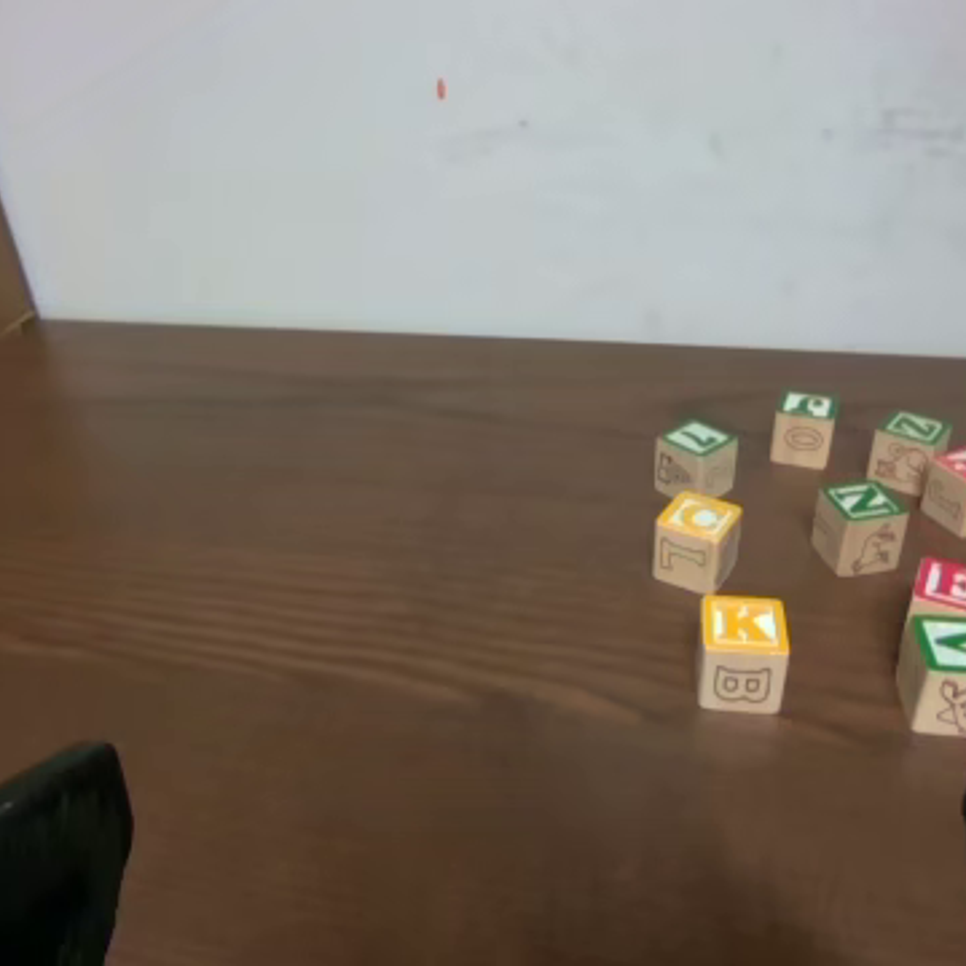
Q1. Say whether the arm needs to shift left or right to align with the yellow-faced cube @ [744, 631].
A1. Right.

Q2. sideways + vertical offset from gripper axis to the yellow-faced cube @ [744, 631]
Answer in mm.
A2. 73 millimeters to the right, 113 millimeters down.

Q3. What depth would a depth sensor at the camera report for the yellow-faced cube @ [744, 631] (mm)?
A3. Approx. 313 millimeters.

